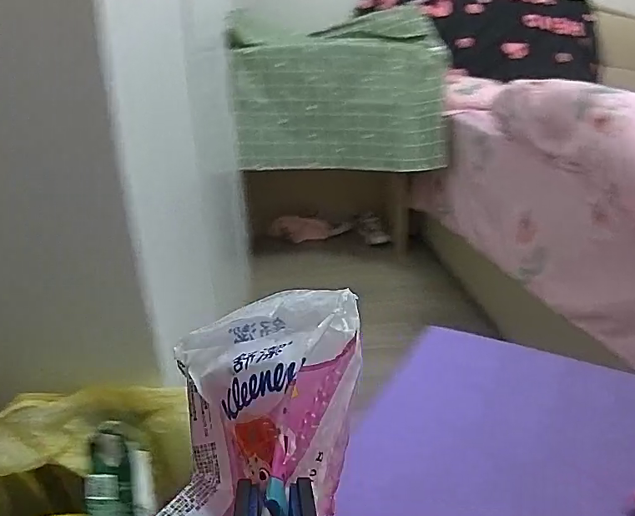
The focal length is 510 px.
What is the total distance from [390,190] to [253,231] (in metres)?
0.589

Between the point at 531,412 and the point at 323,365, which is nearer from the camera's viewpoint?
the point at 323,365

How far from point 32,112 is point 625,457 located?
0.456 meters

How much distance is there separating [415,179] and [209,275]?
135.8cm

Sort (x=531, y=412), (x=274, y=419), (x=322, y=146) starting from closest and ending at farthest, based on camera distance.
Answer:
1. (x=274, y=419)
2. (x=531, y=412)
3. (x=322, y=146)

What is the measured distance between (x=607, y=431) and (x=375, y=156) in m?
1.464

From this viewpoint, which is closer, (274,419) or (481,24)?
(274,419)

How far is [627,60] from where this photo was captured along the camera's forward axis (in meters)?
1.933

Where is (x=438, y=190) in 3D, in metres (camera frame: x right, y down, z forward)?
(0.409, -0.237, 1.725)

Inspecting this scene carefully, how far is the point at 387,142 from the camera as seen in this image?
1693 mm

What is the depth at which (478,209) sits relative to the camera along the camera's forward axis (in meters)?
1.425

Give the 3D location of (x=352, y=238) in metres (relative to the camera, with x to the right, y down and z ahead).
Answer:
(0.145, -0.083, 2.144)

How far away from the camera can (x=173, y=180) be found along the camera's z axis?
480 millimetres

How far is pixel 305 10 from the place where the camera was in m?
1.937

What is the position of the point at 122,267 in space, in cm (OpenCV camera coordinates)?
(-13.1, 0.3, 33.4)

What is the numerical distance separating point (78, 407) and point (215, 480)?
0.276 meters

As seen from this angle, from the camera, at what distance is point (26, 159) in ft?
0.965

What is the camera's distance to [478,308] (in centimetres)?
153.4

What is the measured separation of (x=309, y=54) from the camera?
1640 millimetres

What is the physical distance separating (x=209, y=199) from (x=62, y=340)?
439 mm

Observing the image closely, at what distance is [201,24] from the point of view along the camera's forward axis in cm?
82.0

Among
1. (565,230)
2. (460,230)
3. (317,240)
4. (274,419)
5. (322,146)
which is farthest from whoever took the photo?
(317,240)

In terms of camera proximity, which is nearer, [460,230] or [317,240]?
[460,230]
